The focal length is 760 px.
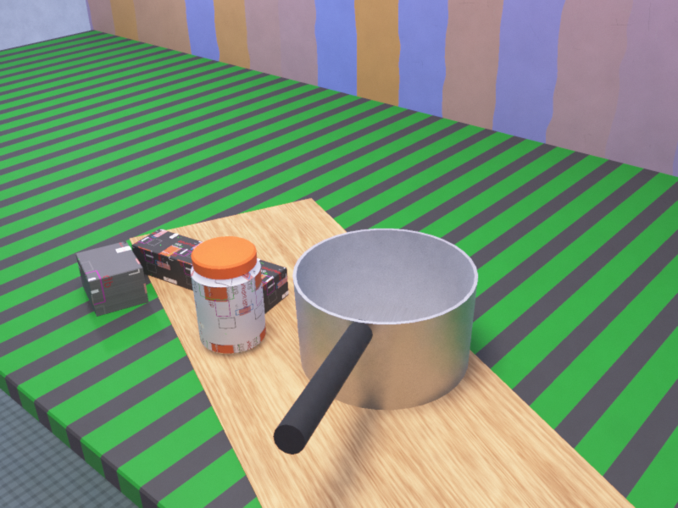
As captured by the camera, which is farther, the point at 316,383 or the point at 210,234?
the point at 210,234

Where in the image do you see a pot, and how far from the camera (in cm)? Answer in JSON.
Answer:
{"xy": [392, 350], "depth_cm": 64.0}

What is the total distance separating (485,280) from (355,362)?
1.058 ft

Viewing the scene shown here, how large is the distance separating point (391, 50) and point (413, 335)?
84.3 cm

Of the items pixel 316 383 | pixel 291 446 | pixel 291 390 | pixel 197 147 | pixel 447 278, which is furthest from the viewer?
pixel 197 147

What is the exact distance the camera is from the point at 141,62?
1.700 metres

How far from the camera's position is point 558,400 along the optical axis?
0.683 metres

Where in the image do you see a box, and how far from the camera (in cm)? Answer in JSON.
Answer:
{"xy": [112, 278], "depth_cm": 80.5}

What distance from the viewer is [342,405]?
68.1cm

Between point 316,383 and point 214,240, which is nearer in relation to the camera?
point 316,383

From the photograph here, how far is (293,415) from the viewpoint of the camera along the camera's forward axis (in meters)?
0.490

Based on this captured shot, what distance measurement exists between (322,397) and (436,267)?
283mm

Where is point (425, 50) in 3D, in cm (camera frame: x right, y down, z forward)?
(15.0, -35.2, 130.7)

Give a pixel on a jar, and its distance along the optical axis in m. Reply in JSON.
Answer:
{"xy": [228, 295], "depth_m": 0.709}

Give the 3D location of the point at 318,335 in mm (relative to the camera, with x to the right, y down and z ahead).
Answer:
(-18, 72, 665)

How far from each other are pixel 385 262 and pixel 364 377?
16.4 centimetres

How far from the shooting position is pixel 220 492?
59.8cm

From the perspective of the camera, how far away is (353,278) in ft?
2.597

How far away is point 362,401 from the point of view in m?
0.674

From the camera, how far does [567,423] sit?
65.7 centimetres
